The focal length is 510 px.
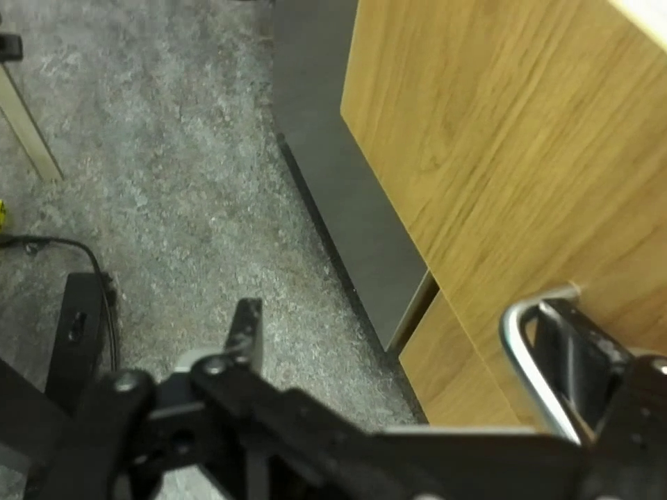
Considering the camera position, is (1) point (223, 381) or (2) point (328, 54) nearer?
(1) point (223, 381)

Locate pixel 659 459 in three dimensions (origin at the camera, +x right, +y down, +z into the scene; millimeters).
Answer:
(51, 33, 84)

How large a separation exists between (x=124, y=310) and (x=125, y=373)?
0.928m

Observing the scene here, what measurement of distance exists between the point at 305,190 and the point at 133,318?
1.529ft

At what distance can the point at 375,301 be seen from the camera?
843mm

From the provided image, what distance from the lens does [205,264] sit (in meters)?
1.031

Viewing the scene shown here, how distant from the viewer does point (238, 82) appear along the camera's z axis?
1.341m

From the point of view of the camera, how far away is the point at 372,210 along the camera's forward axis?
77.5 cm

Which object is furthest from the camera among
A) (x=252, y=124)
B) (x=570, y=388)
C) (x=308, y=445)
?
(x=252, y=124)

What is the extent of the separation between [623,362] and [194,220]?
103.3 cm

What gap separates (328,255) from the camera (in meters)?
1.077

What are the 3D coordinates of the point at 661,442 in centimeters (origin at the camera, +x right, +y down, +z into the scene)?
(5.4, 3.2, 8.8)

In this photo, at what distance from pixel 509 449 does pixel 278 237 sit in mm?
1006

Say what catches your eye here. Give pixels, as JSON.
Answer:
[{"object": "slim metal handle", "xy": [528, 364]}]

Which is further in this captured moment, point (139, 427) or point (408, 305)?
point (408, 305)

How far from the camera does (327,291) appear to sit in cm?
102.9

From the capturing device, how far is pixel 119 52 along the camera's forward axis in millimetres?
1357

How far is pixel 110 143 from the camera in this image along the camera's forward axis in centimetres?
118.0
